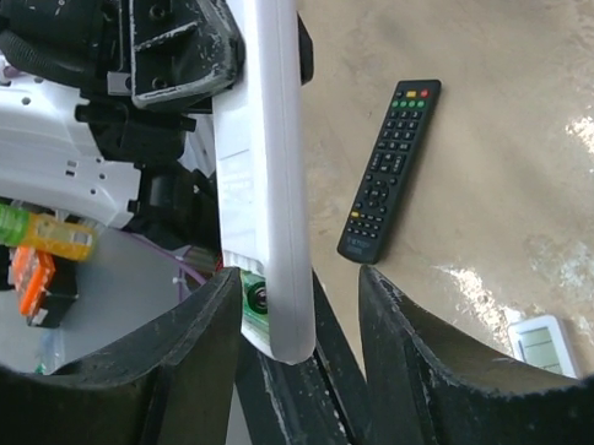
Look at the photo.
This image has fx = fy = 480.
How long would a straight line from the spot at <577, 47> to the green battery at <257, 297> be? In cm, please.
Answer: 35.9
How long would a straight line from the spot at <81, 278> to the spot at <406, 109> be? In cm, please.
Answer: 69.9
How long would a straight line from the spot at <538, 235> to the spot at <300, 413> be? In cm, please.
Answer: 26.9
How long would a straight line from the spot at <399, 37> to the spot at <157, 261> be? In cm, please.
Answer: 45.3
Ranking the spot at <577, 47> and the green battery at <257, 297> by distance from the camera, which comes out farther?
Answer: spot at <577, 47>
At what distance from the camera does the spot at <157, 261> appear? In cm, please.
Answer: 71.2
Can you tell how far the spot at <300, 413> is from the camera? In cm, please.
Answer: 46.2
